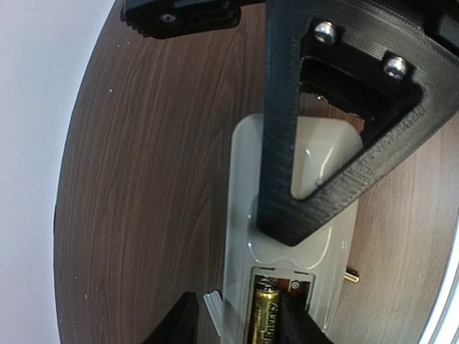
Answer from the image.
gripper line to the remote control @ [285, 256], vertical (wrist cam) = Up by 0.029 m.
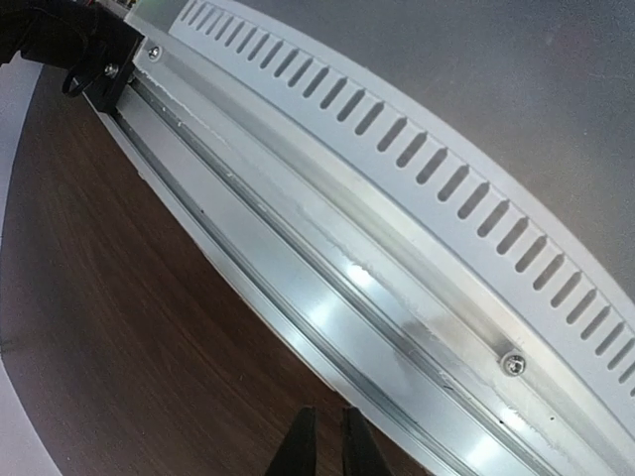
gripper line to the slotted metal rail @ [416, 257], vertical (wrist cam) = Up by 0.027 m.
